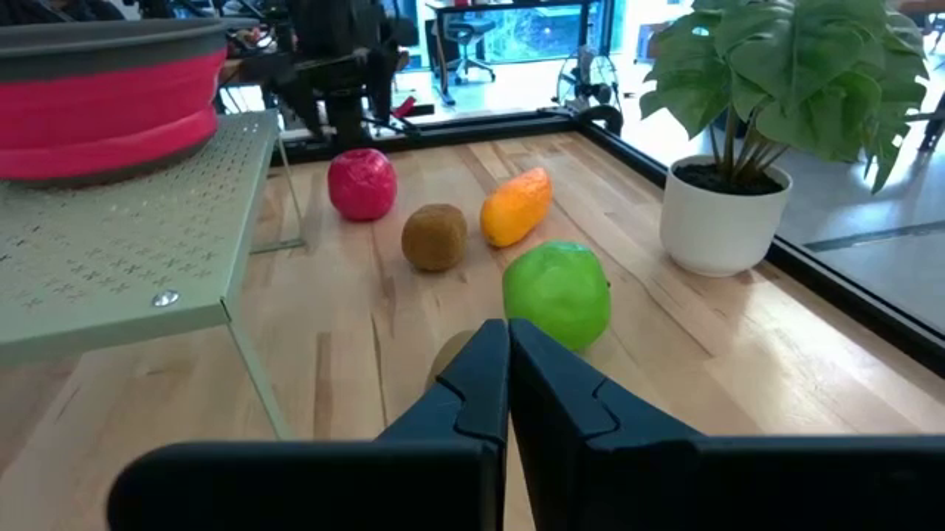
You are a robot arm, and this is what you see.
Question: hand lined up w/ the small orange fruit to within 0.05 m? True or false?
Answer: False.

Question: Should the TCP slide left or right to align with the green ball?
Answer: The green ball lies to the gripper's right.

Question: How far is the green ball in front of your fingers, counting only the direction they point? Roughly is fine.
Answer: Looking down the gripper's axis, the fingertips are behind the green ball by 0.19 m.

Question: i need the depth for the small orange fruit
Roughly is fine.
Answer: In camera coordinates, the small orange fruit has a depth of 0.47 m.

